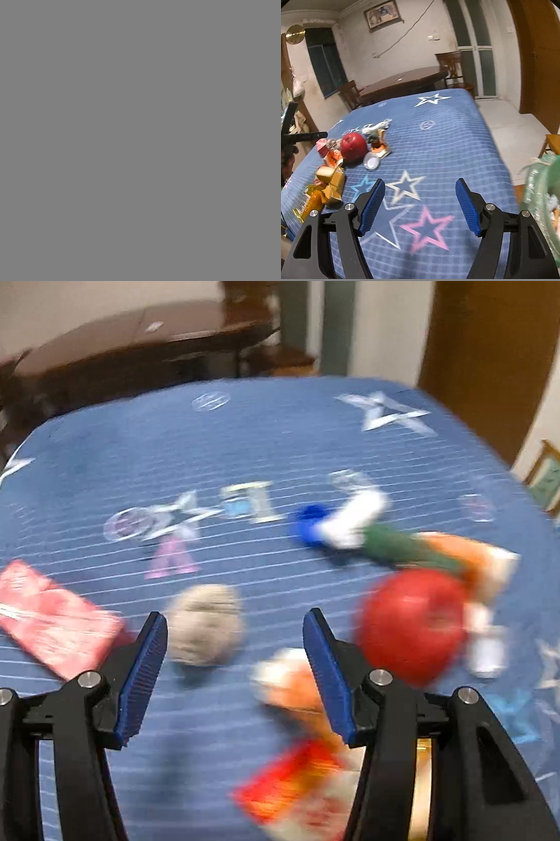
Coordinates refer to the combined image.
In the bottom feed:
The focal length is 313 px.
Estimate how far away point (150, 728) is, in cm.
16.7
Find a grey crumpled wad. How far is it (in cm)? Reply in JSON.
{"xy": [206, 632], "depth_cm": 17.2}
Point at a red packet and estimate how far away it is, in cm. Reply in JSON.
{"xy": [51, 620], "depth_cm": 17.9}
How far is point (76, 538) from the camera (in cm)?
27.1
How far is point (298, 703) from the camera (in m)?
0.14
